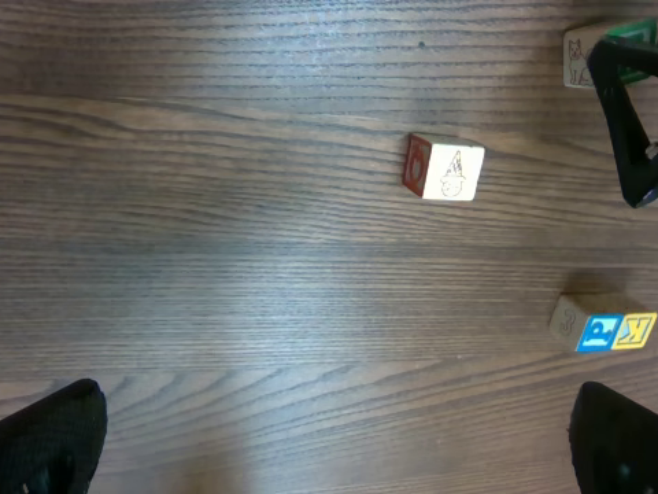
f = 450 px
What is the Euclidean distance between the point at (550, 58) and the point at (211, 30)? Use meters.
Roughly 0.185 m.
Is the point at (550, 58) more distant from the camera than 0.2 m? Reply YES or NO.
YES.
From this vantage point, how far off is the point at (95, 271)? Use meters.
Roughly 0.241 m.
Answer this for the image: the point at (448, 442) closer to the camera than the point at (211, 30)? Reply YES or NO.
NO.
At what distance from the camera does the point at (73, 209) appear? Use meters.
Roughly 0.226 m.
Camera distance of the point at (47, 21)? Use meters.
Roughly 0.192 m.
